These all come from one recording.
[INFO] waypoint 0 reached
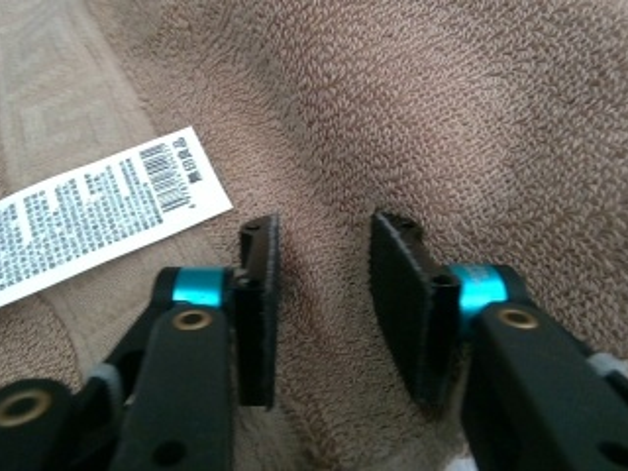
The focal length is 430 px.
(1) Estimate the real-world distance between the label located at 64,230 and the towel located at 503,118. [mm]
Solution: 131mm.
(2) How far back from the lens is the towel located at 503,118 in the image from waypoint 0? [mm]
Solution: 118mm.
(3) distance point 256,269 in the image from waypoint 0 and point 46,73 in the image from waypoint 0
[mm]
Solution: 133mm.
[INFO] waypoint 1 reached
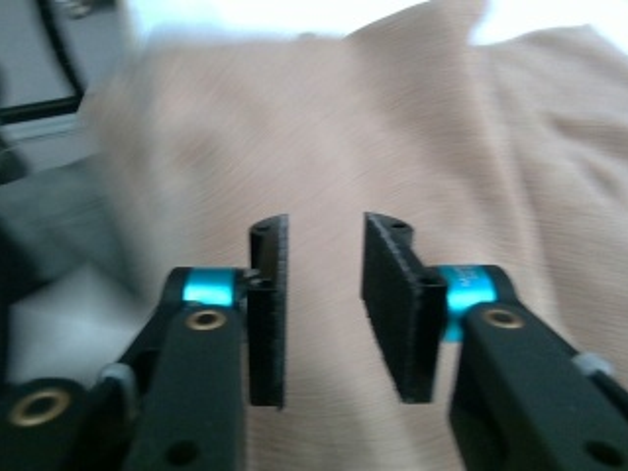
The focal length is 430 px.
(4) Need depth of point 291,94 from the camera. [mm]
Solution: 355mm.
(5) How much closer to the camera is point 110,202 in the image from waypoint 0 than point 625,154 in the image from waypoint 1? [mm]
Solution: 196mm.
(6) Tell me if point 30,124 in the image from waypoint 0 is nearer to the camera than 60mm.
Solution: No.
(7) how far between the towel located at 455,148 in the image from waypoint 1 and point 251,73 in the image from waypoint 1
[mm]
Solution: 182mm.
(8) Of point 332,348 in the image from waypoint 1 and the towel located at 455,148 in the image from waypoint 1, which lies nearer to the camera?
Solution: Point 332,348 in the image from waypoint 1.
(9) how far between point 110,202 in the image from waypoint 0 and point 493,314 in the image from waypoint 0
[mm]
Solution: 113mm.
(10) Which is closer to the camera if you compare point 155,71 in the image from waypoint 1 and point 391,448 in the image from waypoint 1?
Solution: Point 391,448 in the image from waypoint 1.
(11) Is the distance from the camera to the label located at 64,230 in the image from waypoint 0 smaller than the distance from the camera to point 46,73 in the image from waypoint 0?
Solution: Yes.
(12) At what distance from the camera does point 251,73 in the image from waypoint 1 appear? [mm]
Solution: 369mm.
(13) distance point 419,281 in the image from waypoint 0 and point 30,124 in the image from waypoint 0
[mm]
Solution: 142mm.
